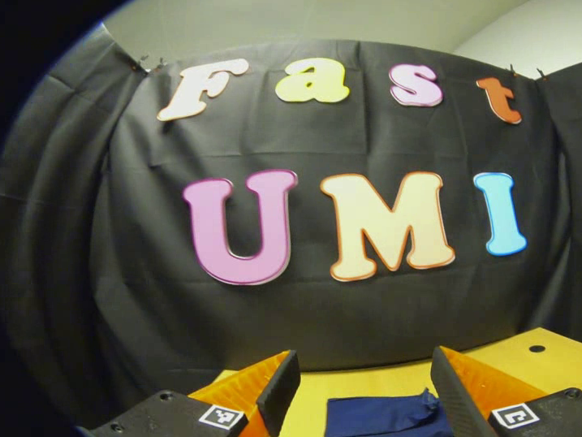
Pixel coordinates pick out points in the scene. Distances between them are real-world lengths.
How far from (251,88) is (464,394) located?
0.869m

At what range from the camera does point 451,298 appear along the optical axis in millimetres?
582

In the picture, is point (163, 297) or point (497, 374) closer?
point (497, 374)

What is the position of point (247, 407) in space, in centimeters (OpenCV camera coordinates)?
(-2.3, 7.4, 7.0)

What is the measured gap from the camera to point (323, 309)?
2.064ft

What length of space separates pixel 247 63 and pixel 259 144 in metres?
0.367

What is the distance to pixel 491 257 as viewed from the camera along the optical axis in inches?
22.67

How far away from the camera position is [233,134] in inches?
27.82

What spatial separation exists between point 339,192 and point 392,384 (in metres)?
0.596

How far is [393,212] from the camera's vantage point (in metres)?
0.630

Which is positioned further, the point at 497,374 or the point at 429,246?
the point at 429,246

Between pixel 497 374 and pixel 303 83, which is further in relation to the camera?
pixel 303 83

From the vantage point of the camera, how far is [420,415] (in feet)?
1.080

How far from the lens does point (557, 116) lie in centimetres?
51.7

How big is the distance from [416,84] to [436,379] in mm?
887

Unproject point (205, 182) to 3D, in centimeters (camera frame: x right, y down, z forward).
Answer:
(-24.3, -11.5, 69.6)

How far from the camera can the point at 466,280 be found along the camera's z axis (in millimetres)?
580

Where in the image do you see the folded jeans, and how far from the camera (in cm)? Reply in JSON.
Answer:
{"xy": [387, 426], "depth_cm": 33.2}
